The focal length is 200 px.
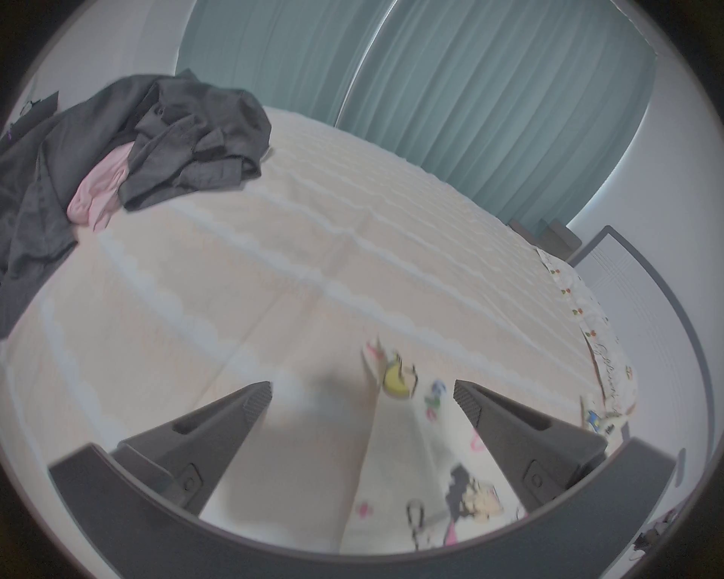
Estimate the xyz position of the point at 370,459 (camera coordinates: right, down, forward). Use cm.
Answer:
(0.5, 8.9, 8.2)

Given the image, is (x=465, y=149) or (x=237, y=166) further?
(x=465, y=149)

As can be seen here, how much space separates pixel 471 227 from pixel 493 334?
13.59 inches

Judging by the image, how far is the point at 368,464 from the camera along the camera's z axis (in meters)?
0.08

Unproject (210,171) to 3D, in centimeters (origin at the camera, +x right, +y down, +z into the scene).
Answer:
(-16.3, -12.9, 15.9)

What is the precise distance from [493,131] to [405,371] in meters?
1.33

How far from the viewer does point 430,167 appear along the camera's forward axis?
1.00 meters

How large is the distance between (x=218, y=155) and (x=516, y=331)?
438mm

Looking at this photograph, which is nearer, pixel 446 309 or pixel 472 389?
pixel 472 389

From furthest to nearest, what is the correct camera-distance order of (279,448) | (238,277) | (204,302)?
(238,277), (204,302), (279,448)

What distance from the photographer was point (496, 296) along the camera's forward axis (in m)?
0.25

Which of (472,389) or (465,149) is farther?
(465,149)

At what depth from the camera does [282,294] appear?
0.13 meters

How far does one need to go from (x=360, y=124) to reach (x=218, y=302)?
4.122 feet

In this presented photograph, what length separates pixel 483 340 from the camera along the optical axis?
0.18m

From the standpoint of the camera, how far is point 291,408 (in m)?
0.09

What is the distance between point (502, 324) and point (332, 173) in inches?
13.61

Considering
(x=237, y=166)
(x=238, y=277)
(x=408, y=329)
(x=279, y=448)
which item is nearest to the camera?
(x=279, y=448)

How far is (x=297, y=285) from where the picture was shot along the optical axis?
0.444 feet

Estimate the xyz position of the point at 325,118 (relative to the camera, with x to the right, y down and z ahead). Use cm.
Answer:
(-21.0, -101.1, 91.6)

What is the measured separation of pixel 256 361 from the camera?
0.308 ft

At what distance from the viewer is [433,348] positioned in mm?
146
